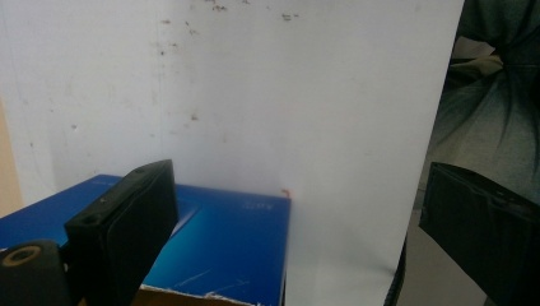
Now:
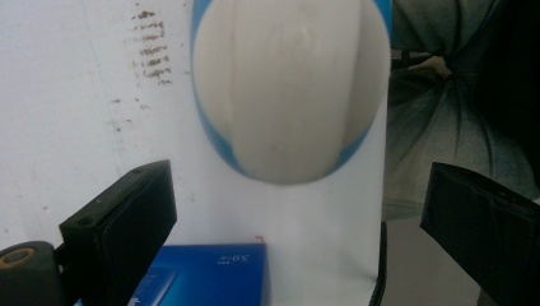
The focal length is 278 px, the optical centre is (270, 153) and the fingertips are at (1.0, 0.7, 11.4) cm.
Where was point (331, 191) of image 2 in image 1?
[371, 153]
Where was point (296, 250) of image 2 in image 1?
[320, 213]
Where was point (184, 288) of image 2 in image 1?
[204, 224]
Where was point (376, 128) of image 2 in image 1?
[430, 91]
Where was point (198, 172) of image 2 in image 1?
[235, 112]
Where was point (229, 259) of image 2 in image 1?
[254, 205]
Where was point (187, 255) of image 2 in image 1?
[211, 194]
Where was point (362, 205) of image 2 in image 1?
[399, 176]
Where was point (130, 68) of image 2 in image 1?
out of view
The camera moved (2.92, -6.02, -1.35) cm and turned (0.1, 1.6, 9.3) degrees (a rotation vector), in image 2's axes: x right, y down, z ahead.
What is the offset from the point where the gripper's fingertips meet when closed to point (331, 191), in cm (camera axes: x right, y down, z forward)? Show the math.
Match in image 1: (371, 153)
Lens distortion: small
Without the rotation = (371, 153) rotated by (-0.1, -1.6, -9.3) degrees = (361, 138)
Disparity in y = 138 − 191 = -53 px
Pixels from centre = 138 − 153 = -15 px
Depth = (focal length × move down − pixels from centre × move ahead) ÷ disparity = (278 × (-6.02) − (-15) × (-1.35)) ÷ (-53) = (-1673.56 − 20.25) ÷ (-53) = -1693.81 ÷ (-53) = 32.0 cm
Right of the camera = (x − centre x) × depth ÷ focal length = (331 − 270) × 32.0 ÷ 278 = 7.0 cm
Down from the camera = (y − centre y) × depth ÷ focal length = (191 − 153) × 32.0 ÷ 278 = 4.4 cm
From the fingertips = (right, down, depth) − fingertips = (7.0, 4.4, 32.0) − (1.0, 0.7, 11.4) = (6.0, 3.7, 20.6) cm
Would the fingertips close on that exact spot? no
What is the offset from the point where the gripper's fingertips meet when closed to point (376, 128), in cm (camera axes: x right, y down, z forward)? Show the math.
Match in image 1: (430, 91)
Lens distortion: small
Without the rotation = (430, 91) rotated by (-0.1, -1.6, -9.3) degrees = (408, 68)
Disparity in y = 68 − 128 = -60 px
Pixels from centre = 68 − 153 = -85 px
Depth = (focal length × move down − pixels from centre × move ahead) ÷ disparity = (278 × (-6.02) − (-85) × (-1.35)) ÷ (-60) = (-1673.56 − 114.75) ÷ (-60) = -1788.31 ÷ (-60) = 29.8 cm
Right of the camera = (x − centre x) × depth ÷ focal length = (376 − 270) × 29.8 ÷ 278 = 11.4 cm
Down from the camera = (y − centre y) × depth ÷ focal length = (128 − 153) × 29.8 ÷ 278 = -2.7 cm
From the fingertips = (right, down, depth) − fingertips = (11.4, -2.7, 29.8) − (1.0, 0.7, 11.4) = (10.4, -3.4, 18.4) cm
Would the fingertips close on that exact spot? no
